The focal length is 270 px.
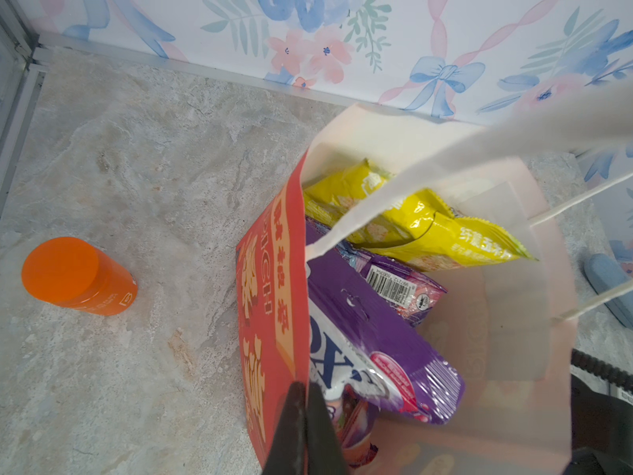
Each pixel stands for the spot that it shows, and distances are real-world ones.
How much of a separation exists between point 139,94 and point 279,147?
0.216 m

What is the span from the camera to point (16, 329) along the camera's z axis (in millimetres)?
266

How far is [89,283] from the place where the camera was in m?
0.211

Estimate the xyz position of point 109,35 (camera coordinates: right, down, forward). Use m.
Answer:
(-0.320, -0.291, 0.405)

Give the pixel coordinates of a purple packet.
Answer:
(378, 329)

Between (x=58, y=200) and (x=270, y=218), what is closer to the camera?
(x=270, y=218)

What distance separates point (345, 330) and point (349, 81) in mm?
504

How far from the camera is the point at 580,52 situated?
0.508 meters

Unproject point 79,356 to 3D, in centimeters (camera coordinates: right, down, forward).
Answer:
(-25.4, 11.9, 27.5)

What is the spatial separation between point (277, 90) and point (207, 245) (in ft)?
0.972

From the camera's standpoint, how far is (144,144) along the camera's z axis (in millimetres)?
369

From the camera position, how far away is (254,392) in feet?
0.588

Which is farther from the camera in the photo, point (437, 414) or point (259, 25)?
point (259, 25)

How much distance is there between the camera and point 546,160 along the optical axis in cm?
66.7

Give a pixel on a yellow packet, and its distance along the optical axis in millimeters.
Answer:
[428, 230], 156 millimeters

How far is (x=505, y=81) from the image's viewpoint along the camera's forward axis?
0.550 m

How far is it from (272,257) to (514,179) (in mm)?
178

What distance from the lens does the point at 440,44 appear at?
46.9 centimetres
